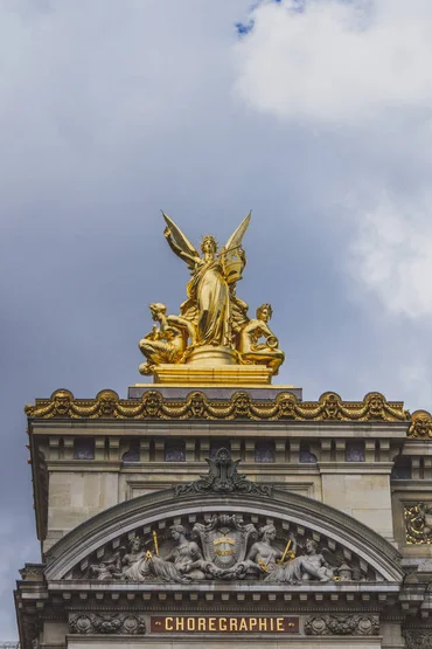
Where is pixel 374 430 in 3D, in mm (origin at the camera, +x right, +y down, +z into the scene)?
(4202, 2822, 56422)

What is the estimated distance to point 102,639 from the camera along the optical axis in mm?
53138

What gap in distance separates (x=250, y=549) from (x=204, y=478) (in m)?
2.18

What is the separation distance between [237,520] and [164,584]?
2.63m

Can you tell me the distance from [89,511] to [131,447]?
7.24 ft

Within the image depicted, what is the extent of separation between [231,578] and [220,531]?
142 cm

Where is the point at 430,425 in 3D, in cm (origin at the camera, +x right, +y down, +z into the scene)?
(580, 272, 5755)

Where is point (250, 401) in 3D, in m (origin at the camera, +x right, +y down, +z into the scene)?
(0.92, 2.05, 56.59)

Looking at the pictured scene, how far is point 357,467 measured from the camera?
56.5 metres

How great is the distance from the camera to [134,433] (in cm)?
5615

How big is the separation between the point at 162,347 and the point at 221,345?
168 cm

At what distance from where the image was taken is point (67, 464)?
5618 centimetres

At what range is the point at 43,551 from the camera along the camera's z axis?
182ft

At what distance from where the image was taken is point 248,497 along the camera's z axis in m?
54.6

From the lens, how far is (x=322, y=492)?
56138 mm

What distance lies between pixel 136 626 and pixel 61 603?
6.44 ft

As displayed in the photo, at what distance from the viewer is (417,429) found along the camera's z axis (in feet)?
188

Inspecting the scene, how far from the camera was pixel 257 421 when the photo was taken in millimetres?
56303
